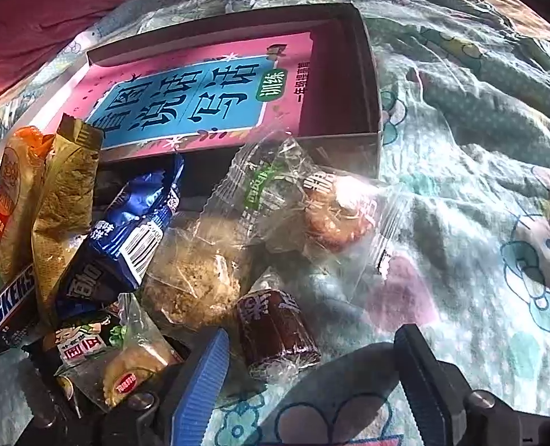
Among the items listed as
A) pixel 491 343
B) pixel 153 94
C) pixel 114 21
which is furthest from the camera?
pixel 114 21

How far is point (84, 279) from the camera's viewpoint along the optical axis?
12.2cm

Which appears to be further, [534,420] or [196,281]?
[196,281]

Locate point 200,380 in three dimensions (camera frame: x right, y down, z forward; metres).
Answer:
(-0.021, 0.043, 0.088)

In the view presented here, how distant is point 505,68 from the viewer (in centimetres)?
20.6

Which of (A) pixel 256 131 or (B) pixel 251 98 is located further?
(B) pixel 251 98

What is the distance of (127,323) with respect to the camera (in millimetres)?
113

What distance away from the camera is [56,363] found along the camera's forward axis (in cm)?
11.6

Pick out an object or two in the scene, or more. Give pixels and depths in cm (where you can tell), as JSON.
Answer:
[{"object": "gold packet", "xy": [66, 207], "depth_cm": 13.7}, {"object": "dark brown wrapped cake", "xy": [273, 327], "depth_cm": 12.0}, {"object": "orange packet", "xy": [12, 196]}, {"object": "shallow cardboard box", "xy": [367, 82]}, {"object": "blanket", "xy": [516, 184], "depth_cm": 16.2}, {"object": "blue packet", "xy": [128, 235], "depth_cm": 12.1}]

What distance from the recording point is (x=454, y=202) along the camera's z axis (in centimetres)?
15.0

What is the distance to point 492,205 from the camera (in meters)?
0.152

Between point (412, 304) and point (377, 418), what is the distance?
47 millimetres

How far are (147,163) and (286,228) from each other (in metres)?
0.074

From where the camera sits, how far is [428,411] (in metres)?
0.074

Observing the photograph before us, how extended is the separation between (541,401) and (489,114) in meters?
0.179

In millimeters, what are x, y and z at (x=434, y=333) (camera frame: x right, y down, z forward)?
(59, 42, 118)

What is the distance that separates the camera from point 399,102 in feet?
0.686

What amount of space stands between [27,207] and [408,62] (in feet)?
0.909
